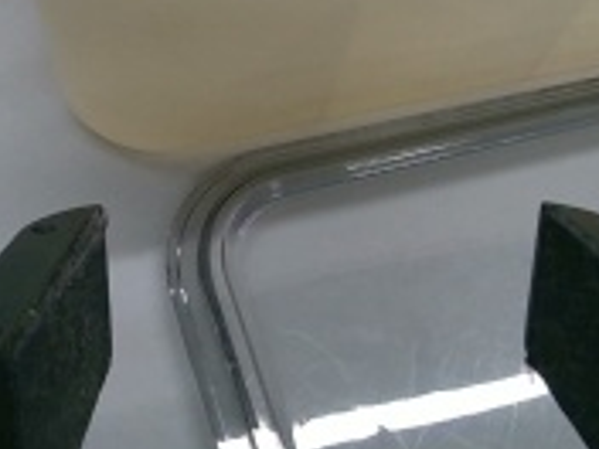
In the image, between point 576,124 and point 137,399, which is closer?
point 137,399

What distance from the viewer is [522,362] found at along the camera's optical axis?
158 mm

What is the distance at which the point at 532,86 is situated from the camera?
19.1cm

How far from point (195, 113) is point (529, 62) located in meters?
0.082

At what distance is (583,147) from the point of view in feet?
0.624

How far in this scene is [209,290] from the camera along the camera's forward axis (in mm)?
155

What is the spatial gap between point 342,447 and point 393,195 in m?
0.060

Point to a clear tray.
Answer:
(205, 301)

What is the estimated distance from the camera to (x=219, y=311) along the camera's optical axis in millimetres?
153

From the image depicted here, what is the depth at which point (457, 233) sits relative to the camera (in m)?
0.172

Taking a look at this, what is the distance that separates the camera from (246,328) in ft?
0.501

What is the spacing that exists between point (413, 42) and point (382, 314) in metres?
0.058

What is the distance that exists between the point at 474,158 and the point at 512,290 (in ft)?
0.116

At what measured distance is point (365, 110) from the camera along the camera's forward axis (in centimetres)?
17.4

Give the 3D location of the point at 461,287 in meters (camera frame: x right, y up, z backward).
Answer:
(0.035, -0.014, -0.165)

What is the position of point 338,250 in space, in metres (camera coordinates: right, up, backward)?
(0.008, -0.006, -0.165)

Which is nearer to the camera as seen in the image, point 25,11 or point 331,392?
point 331,392

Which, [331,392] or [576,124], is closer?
[331,392]
